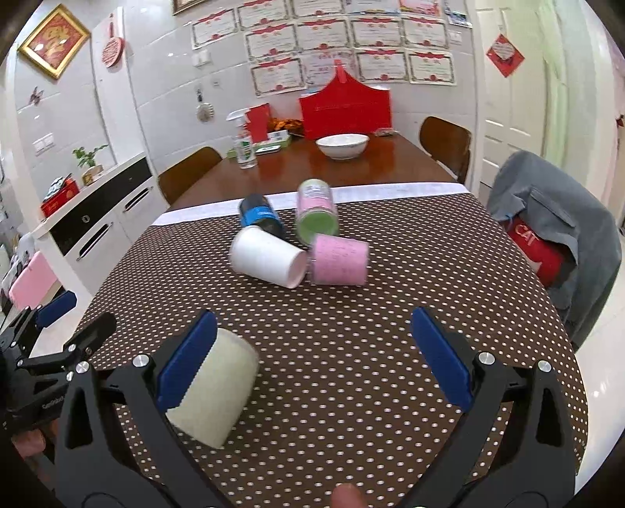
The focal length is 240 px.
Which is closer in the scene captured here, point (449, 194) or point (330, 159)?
point (449, 194)

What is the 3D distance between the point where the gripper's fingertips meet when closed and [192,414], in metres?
0.141

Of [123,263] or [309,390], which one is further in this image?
[123,263]

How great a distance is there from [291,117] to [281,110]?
2.87 inches

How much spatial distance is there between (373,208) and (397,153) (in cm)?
39.4

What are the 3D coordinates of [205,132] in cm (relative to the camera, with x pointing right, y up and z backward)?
(-64.8, 65.6, -123.7)

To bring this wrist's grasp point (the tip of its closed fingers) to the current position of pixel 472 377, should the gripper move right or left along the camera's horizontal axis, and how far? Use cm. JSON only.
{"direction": "right", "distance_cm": 5.2}

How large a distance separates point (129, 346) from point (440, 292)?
0.454 meters

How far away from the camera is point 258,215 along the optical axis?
1.239 feet

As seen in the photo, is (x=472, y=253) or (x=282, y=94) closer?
(x=472, y=253)

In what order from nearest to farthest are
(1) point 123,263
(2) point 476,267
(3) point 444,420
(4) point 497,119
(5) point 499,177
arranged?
1. (3) point 444,420
2. (2) point 476,267
3. (1) point 123,263
4. (5) point 499,177
5. (4) point 497,119

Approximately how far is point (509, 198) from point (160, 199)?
6.248 feet

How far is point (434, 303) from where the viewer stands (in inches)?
10.42

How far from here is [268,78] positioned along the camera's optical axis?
3.453ft

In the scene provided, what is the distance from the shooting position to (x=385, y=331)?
252 mm

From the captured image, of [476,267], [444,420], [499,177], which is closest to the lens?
[444,420]

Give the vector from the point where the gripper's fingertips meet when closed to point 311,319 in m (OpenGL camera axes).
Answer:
(-0.004, -0.057, -0.153)

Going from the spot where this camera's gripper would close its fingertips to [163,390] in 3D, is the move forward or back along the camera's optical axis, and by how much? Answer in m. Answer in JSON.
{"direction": "back", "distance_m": 0.071}

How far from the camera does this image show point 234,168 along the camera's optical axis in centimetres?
86.8

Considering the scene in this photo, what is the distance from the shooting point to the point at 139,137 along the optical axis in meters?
1.216

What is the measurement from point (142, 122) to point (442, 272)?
1.802 metres

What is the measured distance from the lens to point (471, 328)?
0.225m

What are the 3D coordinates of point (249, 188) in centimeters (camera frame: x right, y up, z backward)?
(-18.4, 15.3, -66.1)

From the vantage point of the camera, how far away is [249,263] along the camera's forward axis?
31.7 cm

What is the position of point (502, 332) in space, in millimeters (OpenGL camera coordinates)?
(223, -107, -205)

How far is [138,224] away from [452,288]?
1621mm

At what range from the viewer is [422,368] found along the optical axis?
0.205 metres
